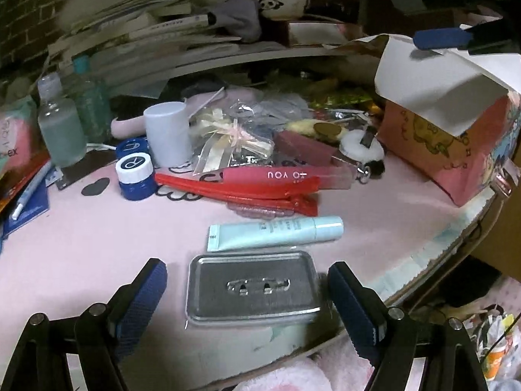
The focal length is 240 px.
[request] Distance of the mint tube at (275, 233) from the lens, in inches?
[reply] 5.2 in
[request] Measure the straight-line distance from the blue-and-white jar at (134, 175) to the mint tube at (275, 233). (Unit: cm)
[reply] 10.7 cm
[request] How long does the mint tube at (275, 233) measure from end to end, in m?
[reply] 0.083 m
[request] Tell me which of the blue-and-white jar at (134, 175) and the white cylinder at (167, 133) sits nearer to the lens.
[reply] The blue-and-white jar
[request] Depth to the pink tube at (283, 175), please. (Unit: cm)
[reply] 17.1 cm
